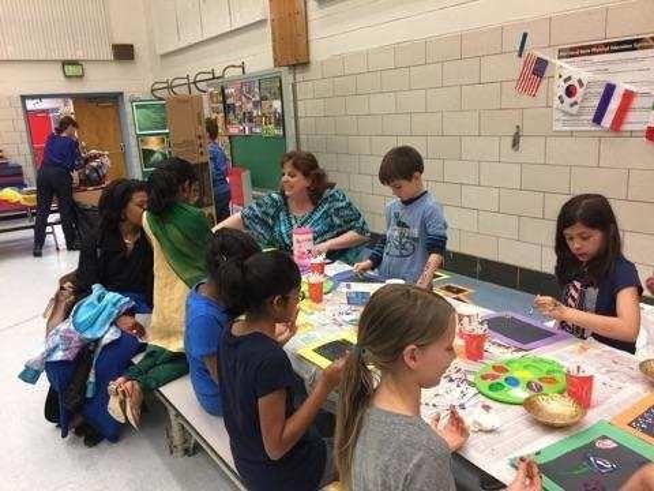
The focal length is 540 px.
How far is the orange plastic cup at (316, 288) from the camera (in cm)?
244.9
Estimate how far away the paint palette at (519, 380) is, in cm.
163.3
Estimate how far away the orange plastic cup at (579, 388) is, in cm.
147.9
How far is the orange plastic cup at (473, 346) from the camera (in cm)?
179.6
